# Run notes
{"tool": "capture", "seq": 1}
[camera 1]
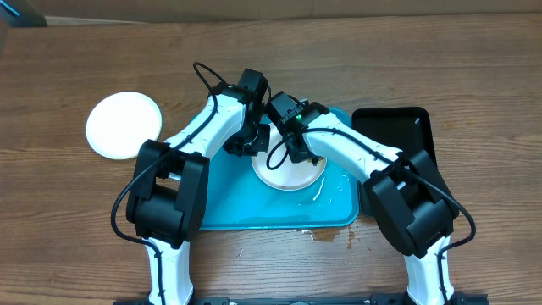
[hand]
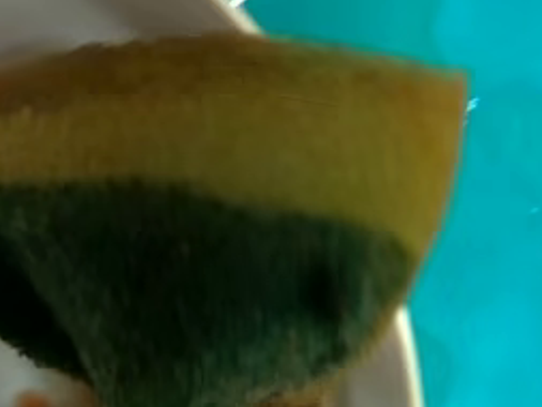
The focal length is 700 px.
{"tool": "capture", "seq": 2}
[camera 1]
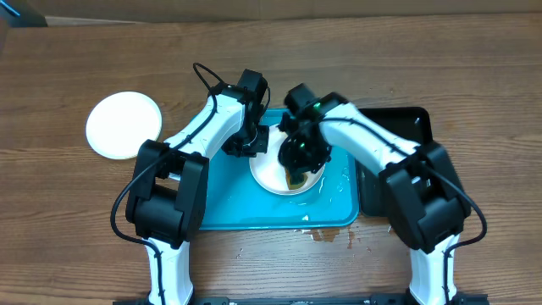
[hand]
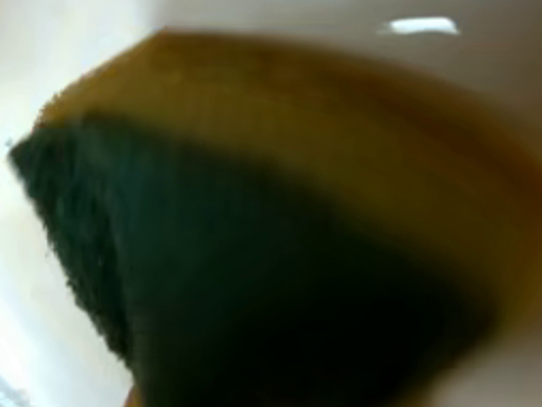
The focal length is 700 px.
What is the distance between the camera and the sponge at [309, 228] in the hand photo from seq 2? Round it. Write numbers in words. Nine centimetres
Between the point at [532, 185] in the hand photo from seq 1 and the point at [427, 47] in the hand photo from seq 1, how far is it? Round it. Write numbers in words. Three centimetres
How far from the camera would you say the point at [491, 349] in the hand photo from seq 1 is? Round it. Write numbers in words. Twelve centimetres
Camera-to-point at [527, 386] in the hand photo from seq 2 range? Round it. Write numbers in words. Ten centimetres
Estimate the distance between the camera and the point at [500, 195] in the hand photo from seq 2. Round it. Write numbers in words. Nine centimetres
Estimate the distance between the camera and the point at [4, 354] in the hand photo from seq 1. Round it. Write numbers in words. Nine centimetres
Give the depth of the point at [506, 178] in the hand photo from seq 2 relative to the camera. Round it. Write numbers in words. Nine centimetres
